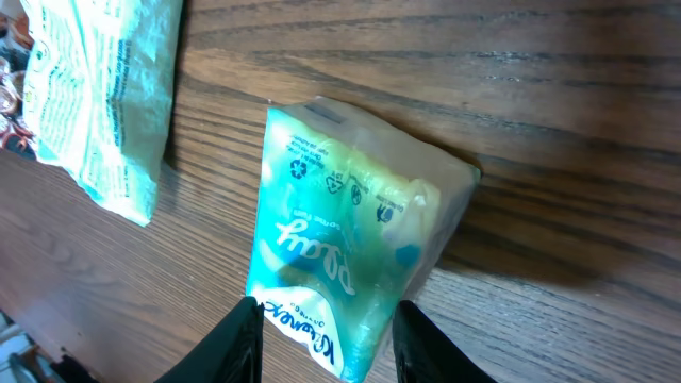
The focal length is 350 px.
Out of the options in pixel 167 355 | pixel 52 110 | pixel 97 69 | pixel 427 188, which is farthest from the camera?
pixel 167 355

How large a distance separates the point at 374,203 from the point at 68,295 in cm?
37.8

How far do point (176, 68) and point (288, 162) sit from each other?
80 mm

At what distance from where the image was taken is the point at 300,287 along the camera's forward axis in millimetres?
91

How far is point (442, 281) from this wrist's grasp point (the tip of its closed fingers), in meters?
0.035

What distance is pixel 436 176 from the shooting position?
0.260 ft

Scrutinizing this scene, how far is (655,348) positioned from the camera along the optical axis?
8.2 cm

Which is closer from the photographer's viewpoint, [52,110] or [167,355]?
[52,110]

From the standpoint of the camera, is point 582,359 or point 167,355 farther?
point 167,355

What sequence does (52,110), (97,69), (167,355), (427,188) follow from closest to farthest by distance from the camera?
(427,188) < (97,69) < (52,110) < (167,355)

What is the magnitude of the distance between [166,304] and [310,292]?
16.9 centimetres

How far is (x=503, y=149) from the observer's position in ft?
0.273

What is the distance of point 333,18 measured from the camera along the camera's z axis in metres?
0.094

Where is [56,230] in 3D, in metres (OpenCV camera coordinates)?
(-0.227, 0.033, 0.276)

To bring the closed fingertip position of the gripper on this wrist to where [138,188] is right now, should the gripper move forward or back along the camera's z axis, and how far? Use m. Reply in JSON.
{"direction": "forward", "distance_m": 0.047}

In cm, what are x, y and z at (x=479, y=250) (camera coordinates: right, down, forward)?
(3.9, 1.7, 9.6)

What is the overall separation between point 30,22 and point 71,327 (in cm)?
34.8

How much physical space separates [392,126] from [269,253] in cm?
4.8

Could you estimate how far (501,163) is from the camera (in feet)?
0.278

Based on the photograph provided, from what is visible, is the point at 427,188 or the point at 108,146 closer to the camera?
the point at 427,188

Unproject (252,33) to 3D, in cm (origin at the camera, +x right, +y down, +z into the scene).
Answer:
(-2.7, -5.0, 10.9)

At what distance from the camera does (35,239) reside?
12.45 inches

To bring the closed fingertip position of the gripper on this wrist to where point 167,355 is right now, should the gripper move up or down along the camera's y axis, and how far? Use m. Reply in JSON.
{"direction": "down", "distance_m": 0.086}

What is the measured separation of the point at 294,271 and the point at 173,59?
9.3 cm

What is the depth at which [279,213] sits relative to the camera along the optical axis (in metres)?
0.090

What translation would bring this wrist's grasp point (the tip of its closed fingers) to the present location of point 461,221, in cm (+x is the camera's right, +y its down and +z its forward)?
(3.4, -2.6, 0.1)

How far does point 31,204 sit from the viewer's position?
0.286m
